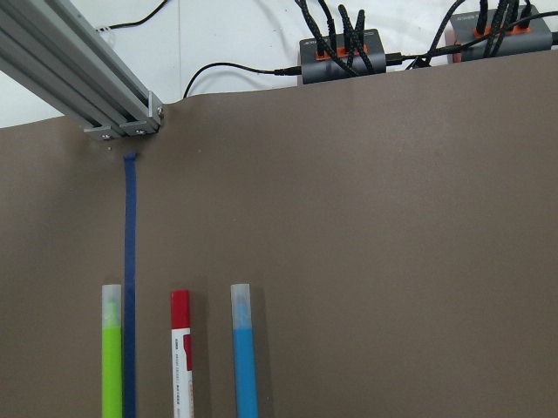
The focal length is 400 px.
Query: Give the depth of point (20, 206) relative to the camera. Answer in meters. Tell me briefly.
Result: The camera sees point (20, 206) at a depth of 0.386 meters.
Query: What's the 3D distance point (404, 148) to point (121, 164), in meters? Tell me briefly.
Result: Taking depth into account, point (404, 148) and point (121, 164) are 0.258 meters apart.
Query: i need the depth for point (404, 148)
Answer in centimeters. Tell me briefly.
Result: From where the picture was taken, point (404, 148) is about 34.7 centimeters away.
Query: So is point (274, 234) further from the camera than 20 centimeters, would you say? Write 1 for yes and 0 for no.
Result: 1
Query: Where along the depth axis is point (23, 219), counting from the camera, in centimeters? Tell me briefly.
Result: From the viewpoint of this photo, point (23, 219) is 38.2 centimeters away.
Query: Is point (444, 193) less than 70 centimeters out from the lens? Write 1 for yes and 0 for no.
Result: 1
